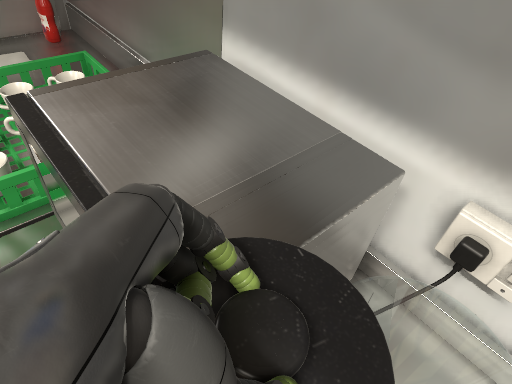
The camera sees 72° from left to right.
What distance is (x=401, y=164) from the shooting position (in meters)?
0.581

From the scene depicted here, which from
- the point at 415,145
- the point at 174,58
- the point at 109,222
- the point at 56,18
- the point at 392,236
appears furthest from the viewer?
the point at 56,18

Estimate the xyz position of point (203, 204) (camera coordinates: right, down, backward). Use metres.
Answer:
(-0.062, 0.015, -0.420)

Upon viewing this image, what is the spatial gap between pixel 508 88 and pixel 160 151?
445 mm

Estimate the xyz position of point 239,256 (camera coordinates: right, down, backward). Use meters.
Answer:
(-0.009, 0.035, -0.191)

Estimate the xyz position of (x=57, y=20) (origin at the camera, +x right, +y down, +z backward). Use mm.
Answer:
(-809, -699, -1441)

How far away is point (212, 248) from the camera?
179mm

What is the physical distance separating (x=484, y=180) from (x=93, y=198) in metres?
0.514

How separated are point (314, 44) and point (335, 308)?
523mm

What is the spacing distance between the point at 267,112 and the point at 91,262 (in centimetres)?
52.5

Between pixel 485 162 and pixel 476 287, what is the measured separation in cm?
21.7

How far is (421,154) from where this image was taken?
1.794 feet

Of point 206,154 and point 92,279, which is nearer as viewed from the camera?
point 92,279

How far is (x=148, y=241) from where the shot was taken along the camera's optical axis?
0.358 ft

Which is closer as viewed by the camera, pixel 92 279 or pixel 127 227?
pixel 92 279

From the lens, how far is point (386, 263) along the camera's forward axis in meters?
0.672

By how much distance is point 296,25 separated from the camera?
0.626 metres

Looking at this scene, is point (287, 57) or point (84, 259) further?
point (287, 57)

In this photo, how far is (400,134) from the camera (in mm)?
560

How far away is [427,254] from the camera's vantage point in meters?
0.614

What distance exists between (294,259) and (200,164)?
27.4 centimetres

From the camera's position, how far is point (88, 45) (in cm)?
138.1

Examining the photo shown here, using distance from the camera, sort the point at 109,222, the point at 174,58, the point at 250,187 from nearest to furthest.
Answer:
the point at 109,222, the point at 250,187, the point at 174,58
